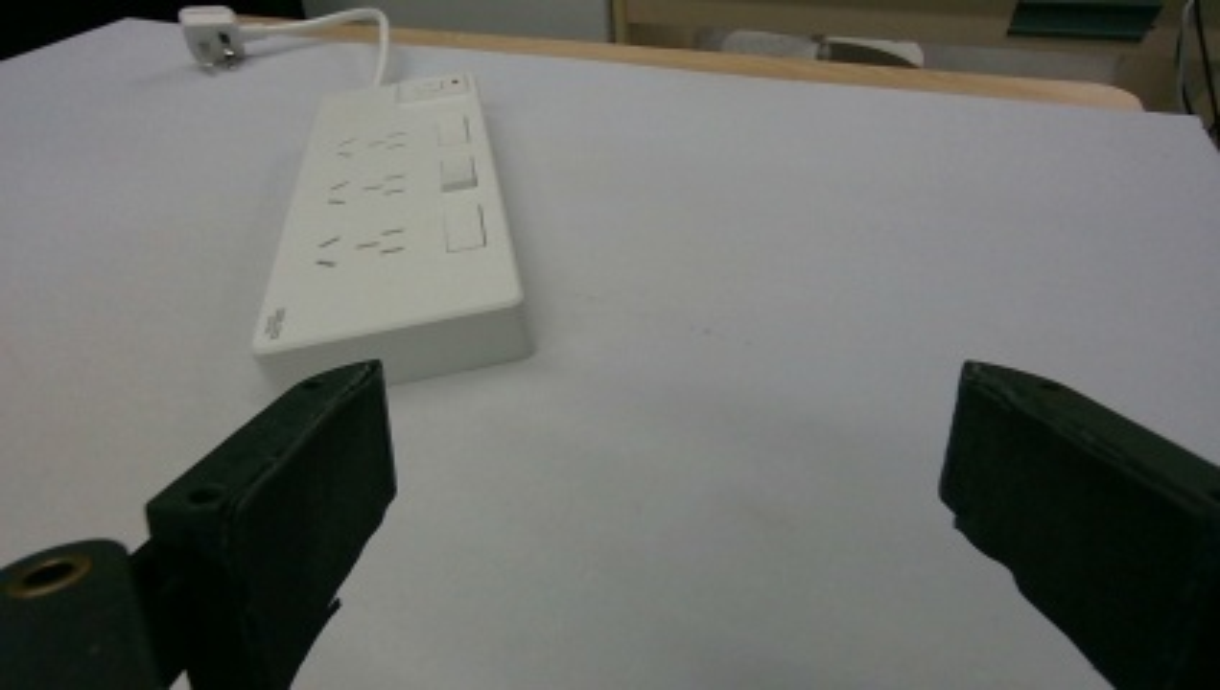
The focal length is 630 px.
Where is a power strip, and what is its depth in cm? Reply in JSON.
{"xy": [395, 280], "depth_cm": 21.0}
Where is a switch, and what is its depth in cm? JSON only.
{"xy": [464, 214], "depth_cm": 23.8}
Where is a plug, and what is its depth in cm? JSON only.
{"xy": [214, 50], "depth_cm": 45.4}
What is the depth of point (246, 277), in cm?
25.8
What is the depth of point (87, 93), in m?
0.436
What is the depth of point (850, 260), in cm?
24.2
